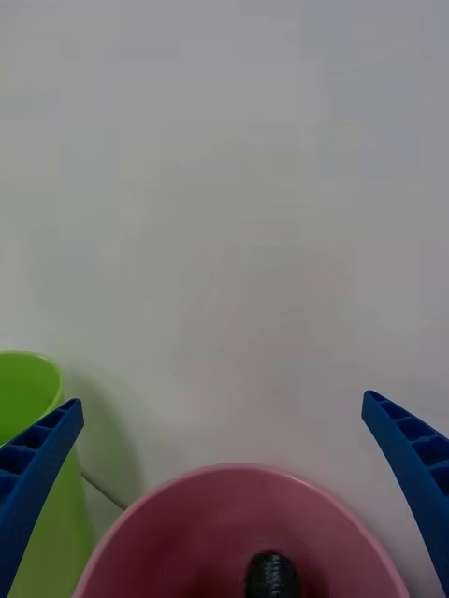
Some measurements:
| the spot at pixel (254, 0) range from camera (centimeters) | 17.0 |
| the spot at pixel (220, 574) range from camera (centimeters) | 26.5 |
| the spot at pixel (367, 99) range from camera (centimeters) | 15.8 |
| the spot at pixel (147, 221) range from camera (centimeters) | 26.1 |
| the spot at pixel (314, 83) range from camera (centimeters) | 16.7 |
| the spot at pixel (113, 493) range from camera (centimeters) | 46.1 |
